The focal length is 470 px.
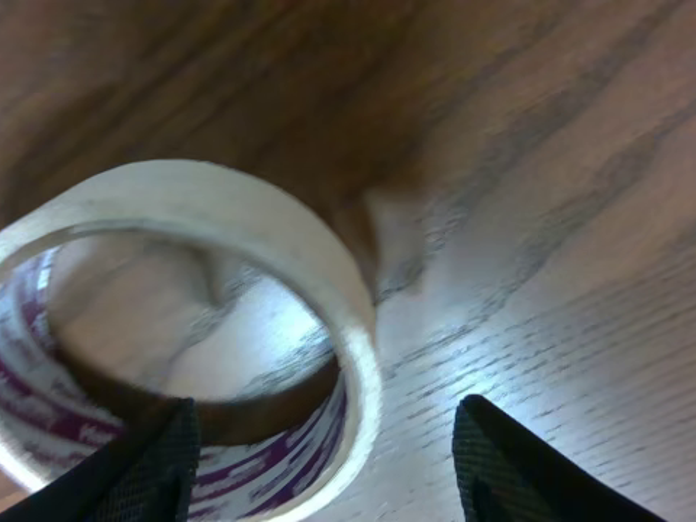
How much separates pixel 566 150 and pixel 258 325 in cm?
8.0

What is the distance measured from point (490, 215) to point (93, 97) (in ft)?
0.288

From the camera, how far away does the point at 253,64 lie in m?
0.091

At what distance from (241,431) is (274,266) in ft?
0.242

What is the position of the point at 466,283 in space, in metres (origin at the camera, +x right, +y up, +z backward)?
(0.028, -0.005, -0.113)

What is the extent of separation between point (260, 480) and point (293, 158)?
3.24 inches

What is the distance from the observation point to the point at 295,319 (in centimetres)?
11.7

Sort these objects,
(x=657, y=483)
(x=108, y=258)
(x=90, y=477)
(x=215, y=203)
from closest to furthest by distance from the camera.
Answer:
1. (x=90, y=477)
2. (x=215, y=203)
3. (x=108, y=258)
4. (x=657, y=483)

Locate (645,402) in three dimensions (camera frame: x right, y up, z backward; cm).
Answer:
(8.0, -3.8, -13.0)

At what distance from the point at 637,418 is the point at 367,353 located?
0.304 feet

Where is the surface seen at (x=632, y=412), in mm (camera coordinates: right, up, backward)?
(78, -41, -132)

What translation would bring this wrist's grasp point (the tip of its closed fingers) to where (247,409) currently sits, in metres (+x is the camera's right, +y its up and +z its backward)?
(-0.023, -0.007, -0.034)

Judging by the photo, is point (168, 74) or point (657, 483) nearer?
point (168, 74)

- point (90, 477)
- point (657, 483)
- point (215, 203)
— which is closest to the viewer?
point (90, 477)

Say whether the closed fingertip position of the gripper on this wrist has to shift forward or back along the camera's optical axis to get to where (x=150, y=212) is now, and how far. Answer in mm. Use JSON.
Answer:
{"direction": "back", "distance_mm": 18}

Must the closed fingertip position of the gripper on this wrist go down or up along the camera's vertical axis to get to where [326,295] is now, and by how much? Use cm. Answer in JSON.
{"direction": "up", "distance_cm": 2.9}

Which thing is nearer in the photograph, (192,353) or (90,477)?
(90,477)

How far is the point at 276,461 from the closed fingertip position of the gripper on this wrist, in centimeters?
3.7

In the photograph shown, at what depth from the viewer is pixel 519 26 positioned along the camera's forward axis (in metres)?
0.090

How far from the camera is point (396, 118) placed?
9.6cm

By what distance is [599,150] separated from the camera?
0.100 meters

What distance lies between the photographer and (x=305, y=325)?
0.386 feet

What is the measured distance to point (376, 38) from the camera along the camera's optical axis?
9.0 centimetres

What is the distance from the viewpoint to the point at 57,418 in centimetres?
11.1

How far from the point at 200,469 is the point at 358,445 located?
55 millimetres

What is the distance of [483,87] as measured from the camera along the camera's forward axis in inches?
3.71

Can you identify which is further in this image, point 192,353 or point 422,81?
point 192,353
